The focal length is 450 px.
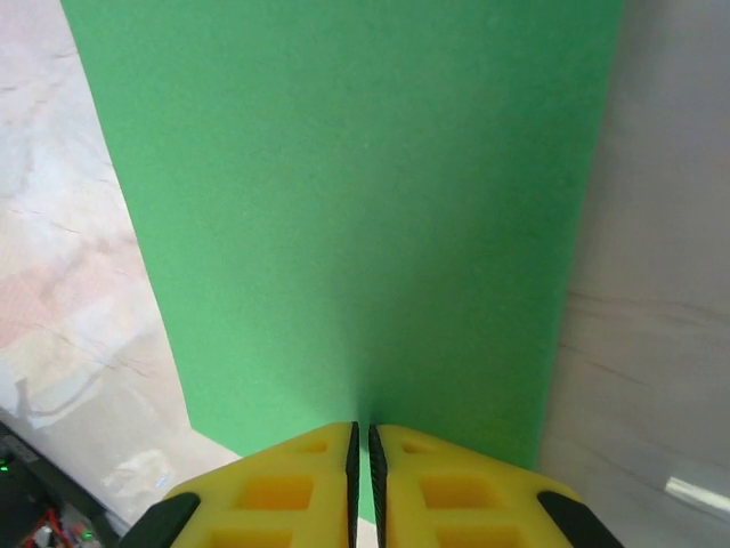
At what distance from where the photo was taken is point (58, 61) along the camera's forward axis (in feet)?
0.309

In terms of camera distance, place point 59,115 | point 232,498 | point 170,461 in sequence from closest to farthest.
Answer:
1. point 232,498
2. point 59,115
3. point 170,461

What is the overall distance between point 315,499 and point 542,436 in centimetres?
3.6

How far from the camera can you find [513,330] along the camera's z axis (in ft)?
0.205

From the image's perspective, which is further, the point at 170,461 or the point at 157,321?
the point at 170,461

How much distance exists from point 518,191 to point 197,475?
0.159 meters

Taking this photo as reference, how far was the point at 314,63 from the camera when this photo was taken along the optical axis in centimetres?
6.1

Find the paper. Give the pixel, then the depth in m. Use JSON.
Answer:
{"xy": [343, 206], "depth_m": 0.069}

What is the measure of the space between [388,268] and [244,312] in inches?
1.62

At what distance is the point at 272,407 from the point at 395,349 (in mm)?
46

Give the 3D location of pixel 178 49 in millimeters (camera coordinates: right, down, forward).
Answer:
(-30, -37, 74)

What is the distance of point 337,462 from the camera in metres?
0.072

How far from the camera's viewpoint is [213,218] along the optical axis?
0.291 ft

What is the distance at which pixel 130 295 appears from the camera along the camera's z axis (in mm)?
126

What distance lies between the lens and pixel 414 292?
69 millimetres

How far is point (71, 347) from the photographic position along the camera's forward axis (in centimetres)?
17.7

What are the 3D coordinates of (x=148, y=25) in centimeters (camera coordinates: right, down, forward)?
(-3.5, -4.2, 7.5)

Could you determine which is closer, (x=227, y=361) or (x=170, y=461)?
(x=227, y=361)
